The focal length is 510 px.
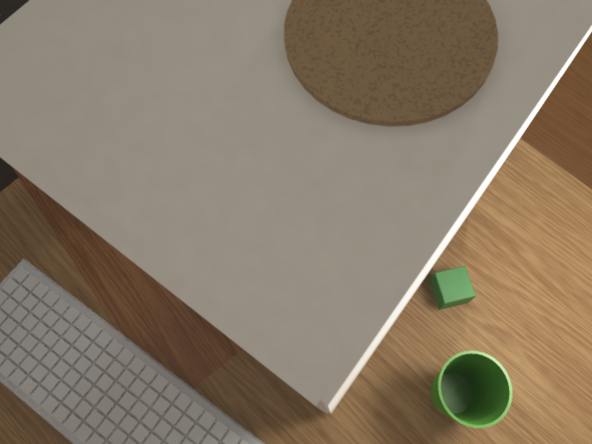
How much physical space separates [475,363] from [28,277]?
0.586 m

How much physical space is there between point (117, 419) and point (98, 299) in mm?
163

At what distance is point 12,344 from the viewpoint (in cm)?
68.0

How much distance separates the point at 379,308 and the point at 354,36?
0.427ft

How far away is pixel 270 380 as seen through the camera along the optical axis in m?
0.657

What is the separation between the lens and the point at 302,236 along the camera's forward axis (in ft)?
0.698

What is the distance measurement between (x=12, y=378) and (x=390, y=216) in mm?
630

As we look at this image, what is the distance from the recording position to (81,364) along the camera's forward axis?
0.664 m

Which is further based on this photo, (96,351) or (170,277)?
(96,351)

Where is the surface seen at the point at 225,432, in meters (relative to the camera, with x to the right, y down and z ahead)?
(-0.084, 0.255, 0.625)

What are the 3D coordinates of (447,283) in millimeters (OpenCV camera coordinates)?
(195, 78, 643)

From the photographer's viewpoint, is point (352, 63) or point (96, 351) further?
point (96, 351)

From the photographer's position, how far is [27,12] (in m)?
0.265

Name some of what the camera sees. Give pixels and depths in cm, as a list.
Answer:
- keyboard [85, 370]: 66.1 cm
- cube [452, 287]: 64.1 cm
- cup [472, 389]: 62.5 cm

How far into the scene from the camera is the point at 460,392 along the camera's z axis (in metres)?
0.631

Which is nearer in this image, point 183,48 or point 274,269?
point 274,269

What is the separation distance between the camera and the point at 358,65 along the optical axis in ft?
0.777

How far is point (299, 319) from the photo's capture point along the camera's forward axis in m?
0.200
